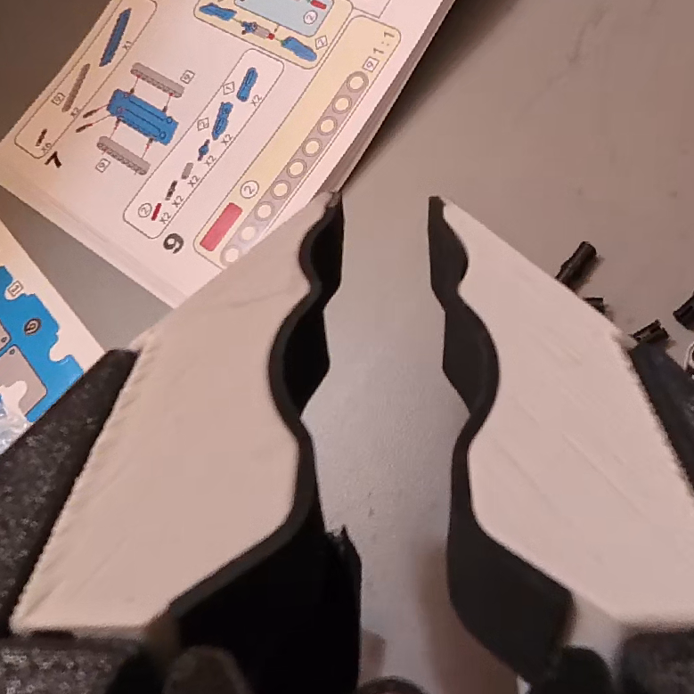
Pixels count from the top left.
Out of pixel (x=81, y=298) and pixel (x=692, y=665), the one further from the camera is pixel (x=81, y=298).
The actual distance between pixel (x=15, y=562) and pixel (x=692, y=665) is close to 6.1cm.
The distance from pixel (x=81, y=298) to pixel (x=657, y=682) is 20.6cm.
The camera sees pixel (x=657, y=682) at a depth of 6.2cm.
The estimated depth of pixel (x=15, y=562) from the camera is 7.3cm.
